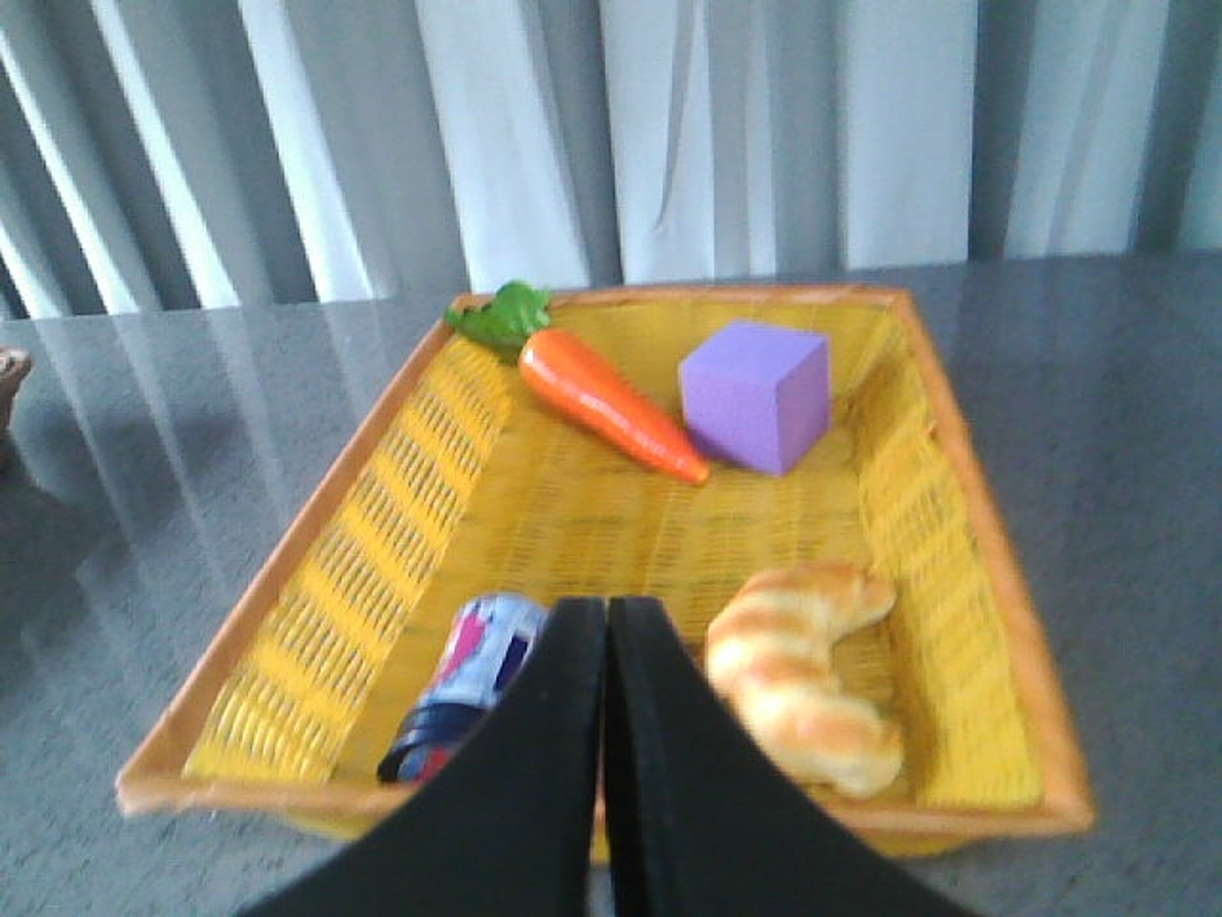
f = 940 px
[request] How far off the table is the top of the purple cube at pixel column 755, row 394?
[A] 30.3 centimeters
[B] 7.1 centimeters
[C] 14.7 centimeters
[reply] B
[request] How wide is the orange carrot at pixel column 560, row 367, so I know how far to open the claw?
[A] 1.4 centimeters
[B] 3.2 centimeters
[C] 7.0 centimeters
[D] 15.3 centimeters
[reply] B
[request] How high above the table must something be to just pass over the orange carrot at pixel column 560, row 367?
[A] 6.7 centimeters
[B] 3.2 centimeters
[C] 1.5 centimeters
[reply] A
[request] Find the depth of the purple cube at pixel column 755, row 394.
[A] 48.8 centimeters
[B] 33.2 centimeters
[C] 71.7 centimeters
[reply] A
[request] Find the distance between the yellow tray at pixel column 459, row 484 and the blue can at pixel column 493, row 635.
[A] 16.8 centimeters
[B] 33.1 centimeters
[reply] A
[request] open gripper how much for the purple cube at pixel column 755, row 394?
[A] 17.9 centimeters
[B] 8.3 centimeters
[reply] B
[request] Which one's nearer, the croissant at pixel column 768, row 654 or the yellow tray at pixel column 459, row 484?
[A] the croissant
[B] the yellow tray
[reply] A
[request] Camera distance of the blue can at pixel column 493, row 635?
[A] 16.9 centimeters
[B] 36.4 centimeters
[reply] B
